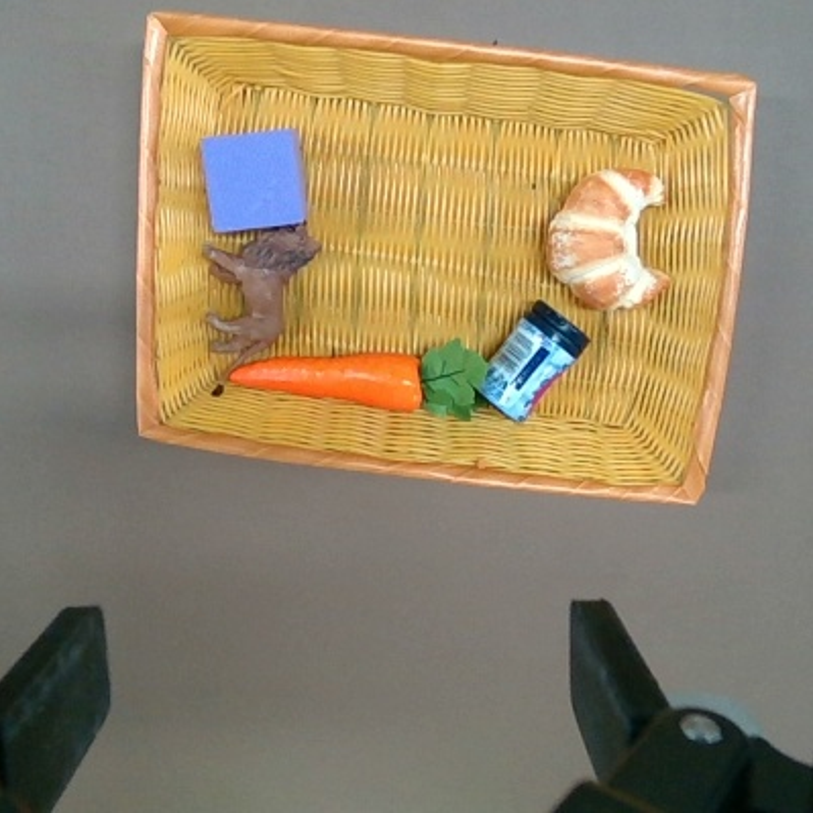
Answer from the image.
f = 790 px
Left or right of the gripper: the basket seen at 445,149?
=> Right
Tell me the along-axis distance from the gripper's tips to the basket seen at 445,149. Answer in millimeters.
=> 417 mm
